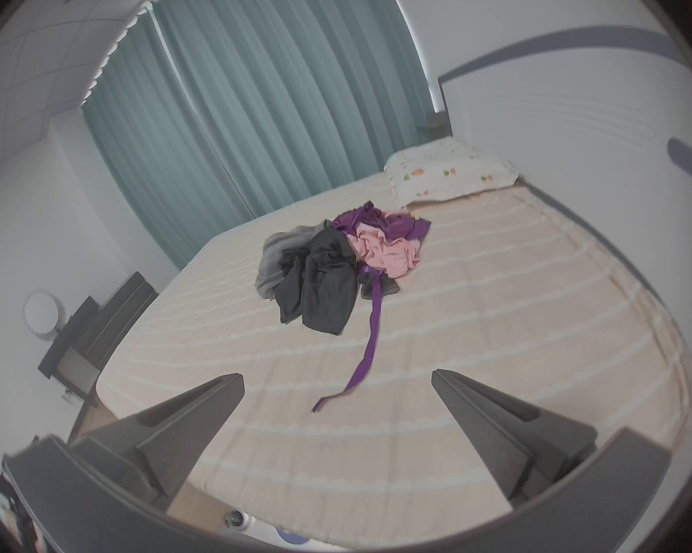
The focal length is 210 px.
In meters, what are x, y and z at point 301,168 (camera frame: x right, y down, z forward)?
(-0.346, -0.862, 1.511)

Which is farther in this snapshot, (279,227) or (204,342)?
(279,227)

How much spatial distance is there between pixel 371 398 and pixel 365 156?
62.23 inches

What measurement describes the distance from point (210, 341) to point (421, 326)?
1.846ft

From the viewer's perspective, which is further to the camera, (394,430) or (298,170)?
(298,170)

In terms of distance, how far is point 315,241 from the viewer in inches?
21.86

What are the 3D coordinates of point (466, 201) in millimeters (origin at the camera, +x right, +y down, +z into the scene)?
(390, -236, 593)

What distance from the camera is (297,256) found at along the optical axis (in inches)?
22.15

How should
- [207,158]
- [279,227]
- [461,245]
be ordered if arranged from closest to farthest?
[461,245], [279,227], [207,158]

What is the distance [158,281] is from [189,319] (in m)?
2.35

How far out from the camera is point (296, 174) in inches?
60.84

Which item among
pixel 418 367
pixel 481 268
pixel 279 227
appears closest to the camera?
pixel 418 367

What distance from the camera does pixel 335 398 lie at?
0.30m

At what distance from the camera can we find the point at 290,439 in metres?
0.27

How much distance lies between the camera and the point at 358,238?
512 mm

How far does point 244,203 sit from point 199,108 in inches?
37.20

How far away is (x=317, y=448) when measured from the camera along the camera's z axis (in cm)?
24.5

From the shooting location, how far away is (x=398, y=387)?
11.11 inches

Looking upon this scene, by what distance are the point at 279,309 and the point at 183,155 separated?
6.537 feet

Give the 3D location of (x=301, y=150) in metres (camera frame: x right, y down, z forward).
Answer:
(-0.331, -0.970, 1.413)

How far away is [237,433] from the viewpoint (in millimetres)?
291

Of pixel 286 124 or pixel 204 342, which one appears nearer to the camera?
pixel 204 342

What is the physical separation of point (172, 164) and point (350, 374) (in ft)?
7.82
